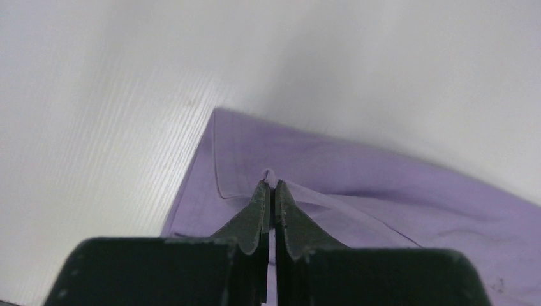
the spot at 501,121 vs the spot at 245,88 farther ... The spot at 501,121
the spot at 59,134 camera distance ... 22.5 centimeters
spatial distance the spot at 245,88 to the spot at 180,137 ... 7.1 centimeters
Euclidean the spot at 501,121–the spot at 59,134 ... 41.1 centimeters
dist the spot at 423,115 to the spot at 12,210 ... 37.5 centimeters
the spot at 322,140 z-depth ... 25.4 centimeters
